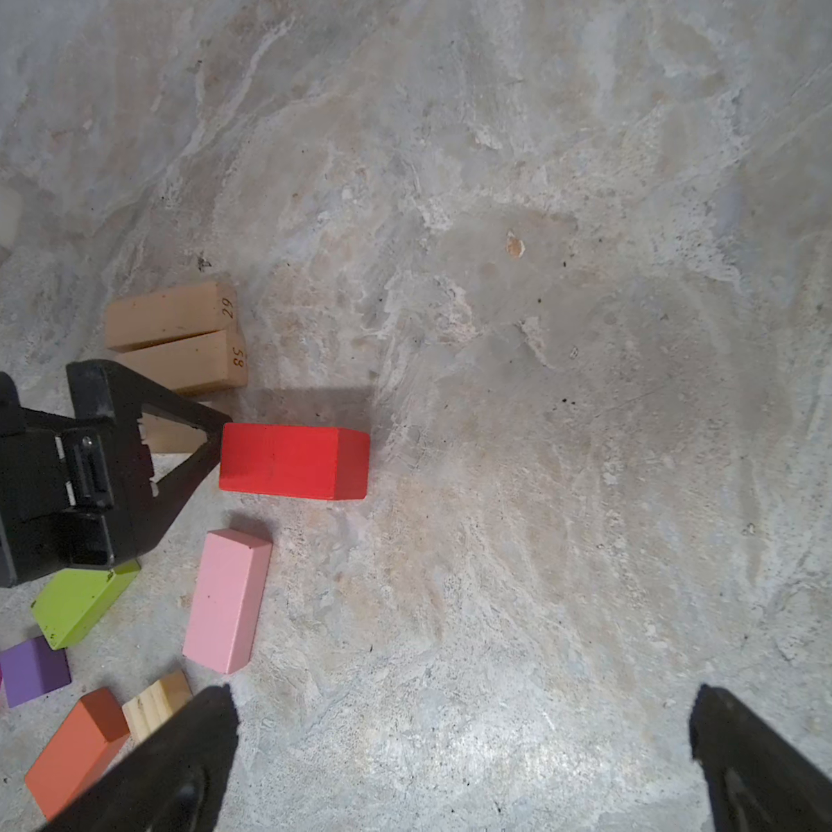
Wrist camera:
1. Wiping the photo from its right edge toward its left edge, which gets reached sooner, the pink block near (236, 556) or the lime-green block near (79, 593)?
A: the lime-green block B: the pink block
B
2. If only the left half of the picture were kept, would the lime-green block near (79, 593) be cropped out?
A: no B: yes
A
